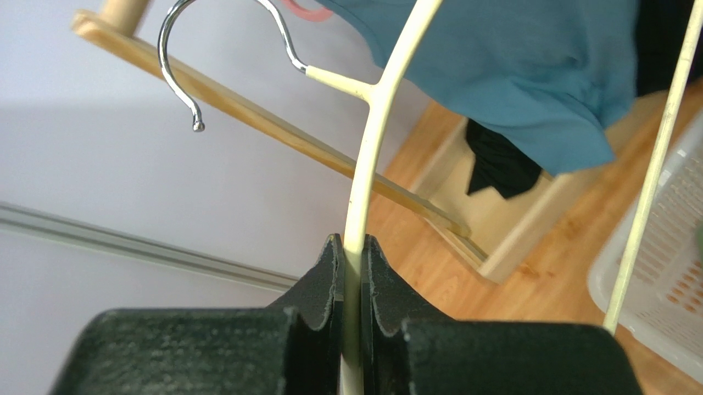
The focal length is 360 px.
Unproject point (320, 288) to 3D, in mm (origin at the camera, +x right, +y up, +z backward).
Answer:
(-9, -22, -90)

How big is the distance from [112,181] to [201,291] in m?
0.262

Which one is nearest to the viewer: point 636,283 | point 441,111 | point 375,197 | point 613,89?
point 636,283

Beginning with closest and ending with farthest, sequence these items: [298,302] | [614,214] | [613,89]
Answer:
[298,302] → [613,89] → [614,214]

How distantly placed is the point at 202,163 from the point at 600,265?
0.630 m

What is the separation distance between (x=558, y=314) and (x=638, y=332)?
0.150 m

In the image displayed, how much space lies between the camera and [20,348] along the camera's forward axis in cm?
48.7

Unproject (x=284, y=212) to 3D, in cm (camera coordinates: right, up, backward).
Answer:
(-15.8, -2.5, -78.8)

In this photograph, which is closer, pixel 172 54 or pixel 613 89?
pixel 613 89

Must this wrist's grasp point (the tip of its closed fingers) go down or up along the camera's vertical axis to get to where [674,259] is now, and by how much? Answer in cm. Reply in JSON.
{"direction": "down", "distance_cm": 4.7}

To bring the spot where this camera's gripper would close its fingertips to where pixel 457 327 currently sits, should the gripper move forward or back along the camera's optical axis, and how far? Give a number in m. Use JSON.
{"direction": "back", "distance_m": 0.117}

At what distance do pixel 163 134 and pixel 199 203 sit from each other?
0.149 meters

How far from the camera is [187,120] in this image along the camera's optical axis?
2.013 ft

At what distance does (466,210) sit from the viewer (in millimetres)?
640

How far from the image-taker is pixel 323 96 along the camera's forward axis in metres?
0.704

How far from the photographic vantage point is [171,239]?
699mm

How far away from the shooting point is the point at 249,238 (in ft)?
2.558

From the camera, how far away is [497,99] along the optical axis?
0.527 metres

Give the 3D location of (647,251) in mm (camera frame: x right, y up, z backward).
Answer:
(317, -55, -385)

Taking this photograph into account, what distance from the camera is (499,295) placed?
55.0 centimetres

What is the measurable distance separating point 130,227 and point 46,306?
0.173m

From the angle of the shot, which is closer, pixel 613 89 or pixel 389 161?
pixel 613 89

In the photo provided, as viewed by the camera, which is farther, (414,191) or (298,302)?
(414,191)

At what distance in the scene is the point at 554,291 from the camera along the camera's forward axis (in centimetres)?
49.4

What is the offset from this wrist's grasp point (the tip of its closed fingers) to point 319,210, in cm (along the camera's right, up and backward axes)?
(-8.4, -0.4, -67.8)

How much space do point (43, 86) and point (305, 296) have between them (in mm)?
638

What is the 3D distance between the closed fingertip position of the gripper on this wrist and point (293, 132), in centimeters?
30.0
